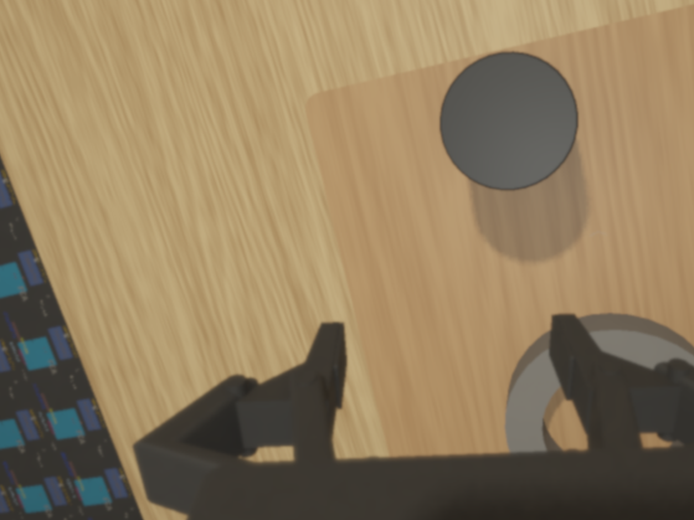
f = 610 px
Query: What planar nudge makes the fingers point straight at the cylinder in cm? Round it.
Result: Shift it 3 cm to the right and 3 cm up.
Query: What planar nudge makes the fingers point straight at the point at column 402, row 102 in cm? Round it.
Result: Shift it 1 cm to the left and 2 cm up.
Query: How far does the camera sit from the cylinder in cm? Round it.
Result: It's roughly 26 cm from the lens.
